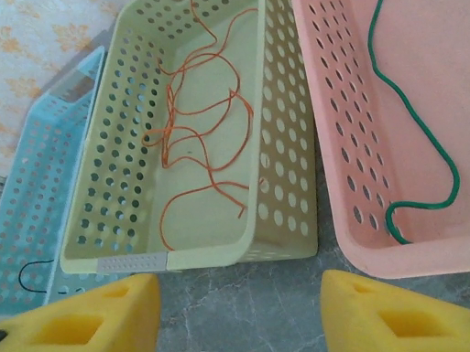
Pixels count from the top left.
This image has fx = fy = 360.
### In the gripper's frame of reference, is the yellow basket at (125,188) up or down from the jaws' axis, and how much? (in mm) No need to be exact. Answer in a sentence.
Move the gripper 114 millimeters down.

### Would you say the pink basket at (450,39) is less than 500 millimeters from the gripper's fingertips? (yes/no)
Yes.

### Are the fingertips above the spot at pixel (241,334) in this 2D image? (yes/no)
Yes.

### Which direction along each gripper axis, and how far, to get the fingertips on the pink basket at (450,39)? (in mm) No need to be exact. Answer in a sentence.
Move 135 millimeters right, 39 millimeters up and 167 millimeters forward.

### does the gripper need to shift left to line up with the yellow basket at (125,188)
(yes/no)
Yes.

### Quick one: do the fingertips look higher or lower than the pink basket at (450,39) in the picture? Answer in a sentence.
The fingertips are lower in the picture.

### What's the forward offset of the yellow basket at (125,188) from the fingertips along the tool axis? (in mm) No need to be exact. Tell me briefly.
235 millimeters.

